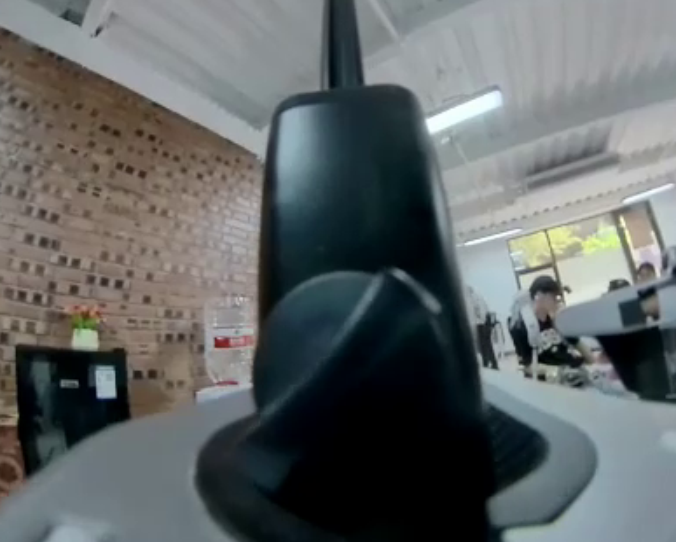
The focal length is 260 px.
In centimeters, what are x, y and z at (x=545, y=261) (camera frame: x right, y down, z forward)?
(338.7, -8.8, 353.0)

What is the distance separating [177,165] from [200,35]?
0.788 meters

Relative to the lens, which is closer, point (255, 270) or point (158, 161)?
point (158, 161)

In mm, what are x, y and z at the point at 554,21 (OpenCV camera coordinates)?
(1295, -1533, 859)

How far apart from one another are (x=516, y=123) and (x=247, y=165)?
2288 millimetres

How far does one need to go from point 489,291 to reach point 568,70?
3.374 m

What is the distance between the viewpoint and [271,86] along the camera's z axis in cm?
155.8

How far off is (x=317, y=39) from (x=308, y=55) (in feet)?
0.401

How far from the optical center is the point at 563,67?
3.792 ft

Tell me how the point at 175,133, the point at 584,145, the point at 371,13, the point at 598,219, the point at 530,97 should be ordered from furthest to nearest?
1. the point at 598,219
2. the point at 584,145
3. the point at 530,97
4. the point at 175,133
5. the point at 371,13

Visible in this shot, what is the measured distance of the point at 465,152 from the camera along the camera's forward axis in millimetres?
2163

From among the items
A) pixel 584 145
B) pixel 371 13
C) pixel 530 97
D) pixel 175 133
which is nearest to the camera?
pixel 371 13

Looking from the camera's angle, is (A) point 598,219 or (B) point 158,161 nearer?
(B) point 158,161

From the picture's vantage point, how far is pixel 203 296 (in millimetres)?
1352

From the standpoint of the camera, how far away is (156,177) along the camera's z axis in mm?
1211

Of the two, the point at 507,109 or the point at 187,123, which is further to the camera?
the point at 507,109

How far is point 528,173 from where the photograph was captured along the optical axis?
255.7 centimetres

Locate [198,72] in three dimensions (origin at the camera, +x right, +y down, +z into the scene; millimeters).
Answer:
(-964, -1257, 1375)

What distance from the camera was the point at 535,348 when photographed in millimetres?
1235

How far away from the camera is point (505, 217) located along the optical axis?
369.9cm

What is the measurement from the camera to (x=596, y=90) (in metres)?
1.248

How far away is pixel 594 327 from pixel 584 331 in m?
0.010

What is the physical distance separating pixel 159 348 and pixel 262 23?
176.8 cm
